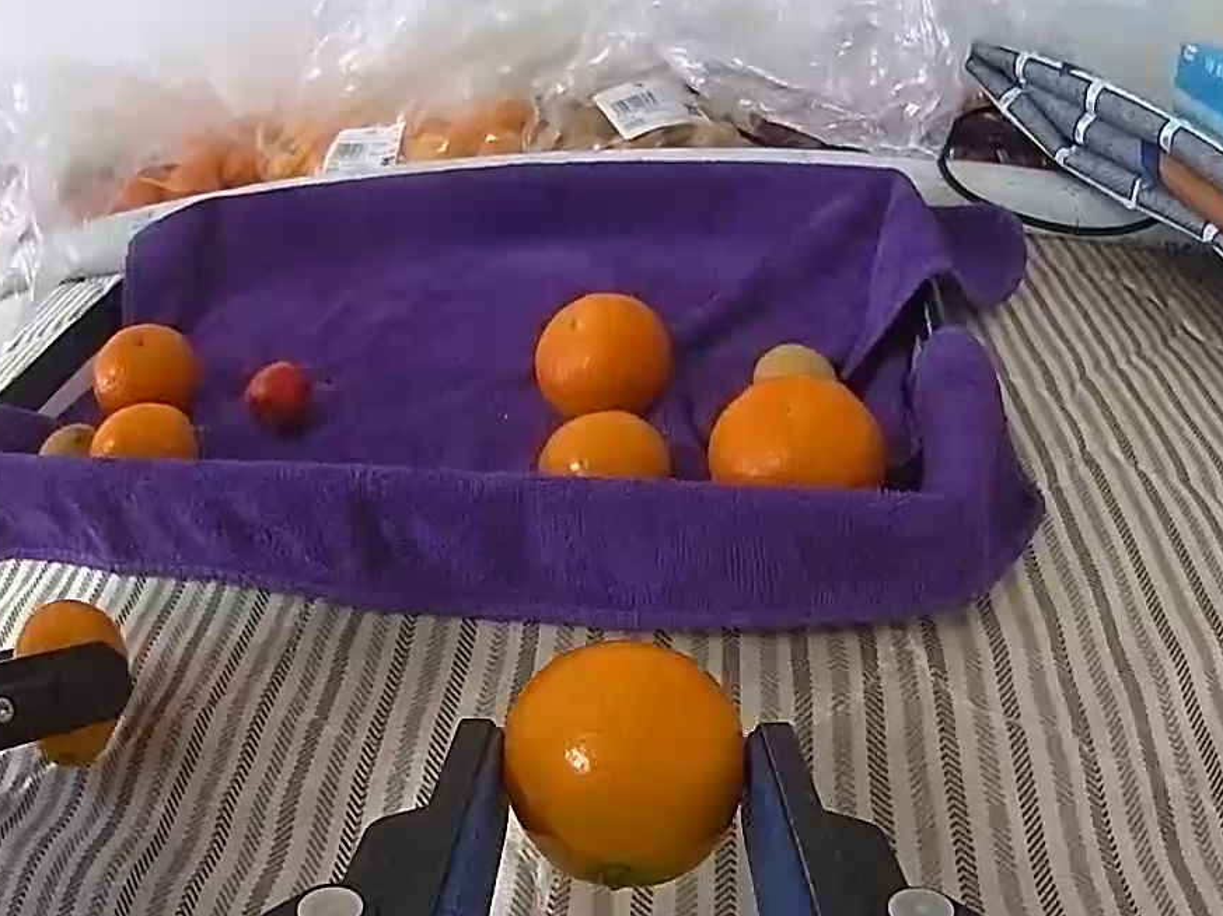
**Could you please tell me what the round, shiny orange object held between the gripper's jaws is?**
An orange

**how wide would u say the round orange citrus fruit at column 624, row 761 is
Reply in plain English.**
The span of the round orange citrus fruit at column 624, row 761 from edge to edge is 3.2 cm.

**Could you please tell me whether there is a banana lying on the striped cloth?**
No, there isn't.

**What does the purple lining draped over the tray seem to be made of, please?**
It seems to be made of soft towel fabric.

